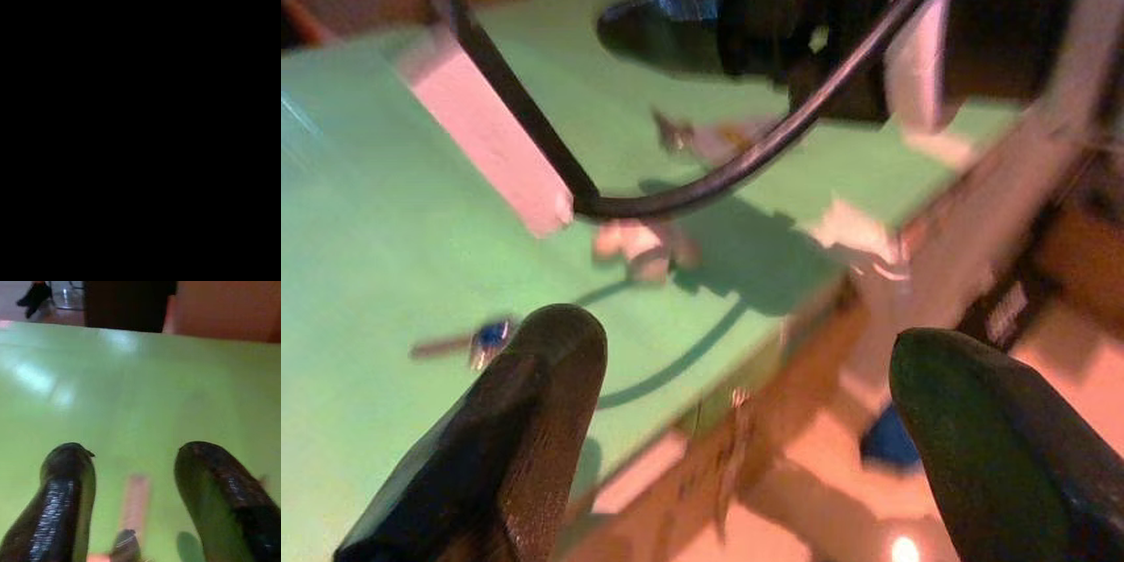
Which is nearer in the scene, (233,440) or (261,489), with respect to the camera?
(261,489)

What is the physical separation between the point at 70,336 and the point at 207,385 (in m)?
0.198

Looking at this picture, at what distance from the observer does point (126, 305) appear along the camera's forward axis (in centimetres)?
86.6

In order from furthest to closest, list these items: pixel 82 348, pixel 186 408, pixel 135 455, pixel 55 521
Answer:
pixel 82 348
pixel 186 408
pixel 135 455
pixel 55 521

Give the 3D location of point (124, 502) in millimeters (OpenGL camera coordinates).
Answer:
(-12, -57, -221)

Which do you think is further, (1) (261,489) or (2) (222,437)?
(2) (222,437)

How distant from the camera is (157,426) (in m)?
0.288

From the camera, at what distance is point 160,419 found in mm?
296

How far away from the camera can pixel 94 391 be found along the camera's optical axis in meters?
0.327

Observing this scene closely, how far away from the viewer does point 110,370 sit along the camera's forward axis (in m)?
0.360

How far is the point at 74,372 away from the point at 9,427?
0.347 feet

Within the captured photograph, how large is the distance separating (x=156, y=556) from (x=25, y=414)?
182mm

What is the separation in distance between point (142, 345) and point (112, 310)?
522mm

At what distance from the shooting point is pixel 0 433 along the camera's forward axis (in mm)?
273

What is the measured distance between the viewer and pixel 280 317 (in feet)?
1.485

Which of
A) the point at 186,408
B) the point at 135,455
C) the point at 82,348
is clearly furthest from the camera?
the point at 82,348

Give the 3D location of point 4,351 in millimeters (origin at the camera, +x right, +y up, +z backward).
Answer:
(-171, 88, -389)

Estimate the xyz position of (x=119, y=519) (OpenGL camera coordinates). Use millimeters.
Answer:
(-14, -66, -210)

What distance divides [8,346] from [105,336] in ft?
0.415

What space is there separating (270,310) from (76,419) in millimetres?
318

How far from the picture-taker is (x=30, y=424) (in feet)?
0.934

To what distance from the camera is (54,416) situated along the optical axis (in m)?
0.295
